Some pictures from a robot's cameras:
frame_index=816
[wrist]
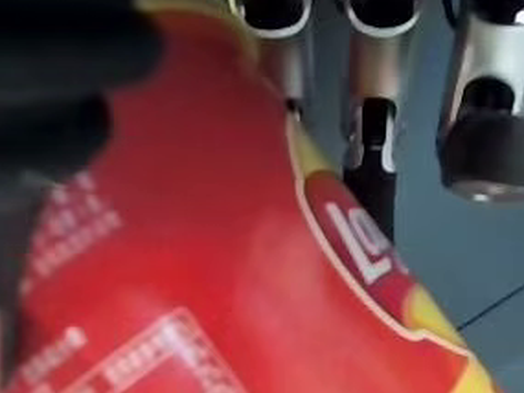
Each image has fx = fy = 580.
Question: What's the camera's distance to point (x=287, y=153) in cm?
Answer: Roughly 9.7 cm

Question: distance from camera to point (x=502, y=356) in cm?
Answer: Roughly 39.3 cm

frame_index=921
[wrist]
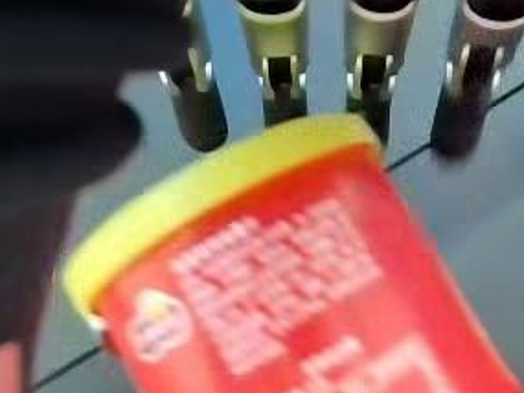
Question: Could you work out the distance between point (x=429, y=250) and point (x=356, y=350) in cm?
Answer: Roughly 2.2 cm

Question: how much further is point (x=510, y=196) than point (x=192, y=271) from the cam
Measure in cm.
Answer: Roughly 15.4 cm

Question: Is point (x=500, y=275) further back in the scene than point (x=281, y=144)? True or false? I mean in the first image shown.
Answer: True

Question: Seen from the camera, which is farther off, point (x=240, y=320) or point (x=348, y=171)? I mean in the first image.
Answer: Point (x=348, y=171)

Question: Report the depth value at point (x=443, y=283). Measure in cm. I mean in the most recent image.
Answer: Roughly 8.8 cm

